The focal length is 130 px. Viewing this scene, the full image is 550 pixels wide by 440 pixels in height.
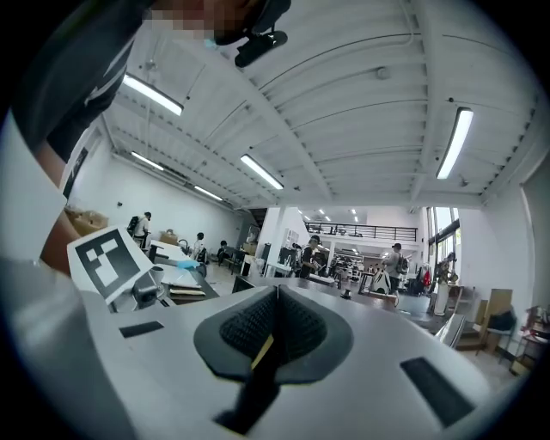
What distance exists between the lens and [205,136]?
227.9 cm

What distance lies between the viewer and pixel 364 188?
105.15 inches

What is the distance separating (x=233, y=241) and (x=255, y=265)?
1577 millimetres

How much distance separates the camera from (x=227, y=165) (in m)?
3.17

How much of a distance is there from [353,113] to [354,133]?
1.087ft

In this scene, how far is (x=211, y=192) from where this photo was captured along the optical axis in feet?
15.53

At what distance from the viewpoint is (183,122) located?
1916 mm

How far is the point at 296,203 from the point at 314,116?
2.77m

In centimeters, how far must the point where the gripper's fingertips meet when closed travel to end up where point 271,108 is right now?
208.2

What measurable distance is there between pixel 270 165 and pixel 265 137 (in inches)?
31.58

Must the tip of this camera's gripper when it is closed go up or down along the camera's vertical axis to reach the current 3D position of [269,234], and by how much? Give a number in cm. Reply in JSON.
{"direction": "down", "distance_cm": 50.8}

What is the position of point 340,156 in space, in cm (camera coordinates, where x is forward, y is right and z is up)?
(205.9, 114.7, 112.0)

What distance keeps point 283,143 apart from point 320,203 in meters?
2.07

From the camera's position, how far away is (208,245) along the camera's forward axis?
4915 mm

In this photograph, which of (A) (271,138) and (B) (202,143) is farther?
(B) (202,143)

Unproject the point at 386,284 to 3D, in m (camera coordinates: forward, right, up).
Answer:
(1.737, 1.924, -1.138)

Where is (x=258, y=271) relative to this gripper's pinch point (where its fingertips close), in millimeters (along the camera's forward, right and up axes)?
(4171, -629, -1771)

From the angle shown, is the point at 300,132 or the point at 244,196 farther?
the point at 244,196

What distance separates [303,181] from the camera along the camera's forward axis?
3.19 m

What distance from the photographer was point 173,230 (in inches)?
170.48

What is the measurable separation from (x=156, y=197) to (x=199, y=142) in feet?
10.72

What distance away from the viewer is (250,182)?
3.76 metres

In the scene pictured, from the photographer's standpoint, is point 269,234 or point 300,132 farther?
point 269,234

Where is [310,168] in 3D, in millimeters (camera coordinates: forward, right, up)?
(2421, 671, 1013)

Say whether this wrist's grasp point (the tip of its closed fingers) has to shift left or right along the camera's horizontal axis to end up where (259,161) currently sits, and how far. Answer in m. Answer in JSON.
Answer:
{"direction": "left", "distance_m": 0.378}

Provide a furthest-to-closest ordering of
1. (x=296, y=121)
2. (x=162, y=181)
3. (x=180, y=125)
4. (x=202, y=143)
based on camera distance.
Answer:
1. (x=162, y=181)
2. (x=202, y=143)
3. (x=180, y=125)
4. (x=296, y=121)

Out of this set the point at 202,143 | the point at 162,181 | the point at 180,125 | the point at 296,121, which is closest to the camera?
the point at 296,121
